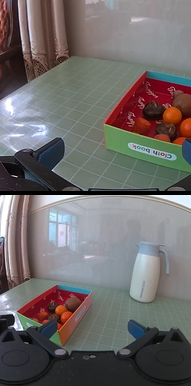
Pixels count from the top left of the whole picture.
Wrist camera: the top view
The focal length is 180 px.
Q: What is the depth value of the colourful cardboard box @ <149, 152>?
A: 25.2 cm.
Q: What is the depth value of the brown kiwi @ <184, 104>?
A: 33.4 cm.
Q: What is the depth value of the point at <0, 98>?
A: 75.4 cm.
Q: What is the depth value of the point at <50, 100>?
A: 45.3 cm.
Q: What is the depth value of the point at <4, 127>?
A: 36.5 cm.
